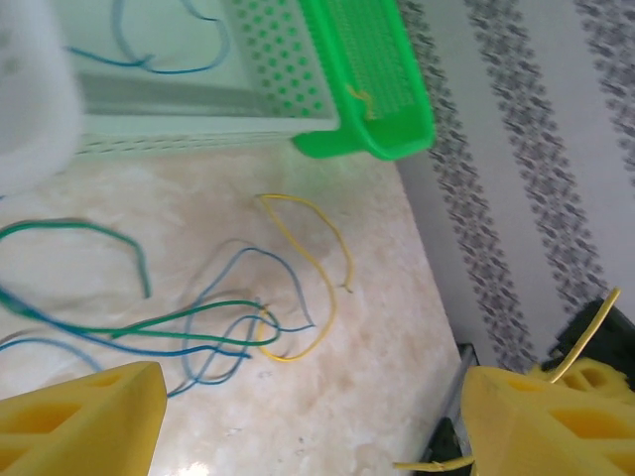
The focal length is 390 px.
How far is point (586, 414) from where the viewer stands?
2.80 inches

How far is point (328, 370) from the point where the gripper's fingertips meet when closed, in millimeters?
318

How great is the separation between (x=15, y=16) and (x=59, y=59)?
0.02 m

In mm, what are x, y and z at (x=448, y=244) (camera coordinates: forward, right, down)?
(732, 259, 6)

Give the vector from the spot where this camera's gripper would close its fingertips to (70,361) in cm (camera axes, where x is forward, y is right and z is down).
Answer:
(12.5, -13.7, 3.4)

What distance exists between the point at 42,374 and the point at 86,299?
46 millimetres

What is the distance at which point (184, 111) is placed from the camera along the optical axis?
0.33 m

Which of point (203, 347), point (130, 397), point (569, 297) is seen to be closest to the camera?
point (130, 397)

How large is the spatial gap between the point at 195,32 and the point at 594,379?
40.3cm

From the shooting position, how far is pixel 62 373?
21.4cm

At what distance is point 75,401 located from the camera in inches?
2.82

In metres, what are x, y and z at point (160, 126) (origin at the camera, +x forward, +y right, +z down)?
(0.206, -0.080, -0.061)

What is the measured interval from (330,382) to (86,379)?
341 mm

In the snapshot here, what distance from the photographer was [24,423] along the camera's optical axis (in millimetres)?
69

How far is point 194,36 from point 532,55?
0.52m

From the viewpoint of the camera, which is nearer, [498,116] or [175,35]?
[175,35]

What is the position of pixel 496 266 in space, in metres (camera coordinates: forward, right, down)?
(0.695, 0.332, 0.045)

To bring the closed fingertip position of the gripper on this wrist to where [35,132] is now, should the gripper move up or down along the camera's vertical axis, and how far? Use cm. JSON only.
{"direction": "up", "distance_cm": 7.3}

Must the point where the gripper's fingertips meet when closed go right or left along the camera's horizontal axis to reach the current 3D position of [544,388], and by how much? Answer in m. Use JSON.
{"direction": "right", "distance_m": 0.046}

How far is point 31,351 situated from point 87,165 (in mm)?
119

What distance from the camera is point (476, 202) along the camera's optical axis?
689 millimetres

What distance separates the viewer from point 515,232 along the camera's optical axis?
0.67 meters

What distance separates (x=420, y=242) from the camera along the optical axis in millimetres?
674

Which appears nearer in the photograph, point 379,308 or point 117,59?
point 117,59

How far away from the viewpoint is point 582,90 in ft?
1.88

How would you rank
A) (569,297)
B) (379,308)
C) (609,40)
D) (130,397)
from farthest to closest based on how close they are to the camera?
(569,297) → (609,40) → (379,308) → (130,397)
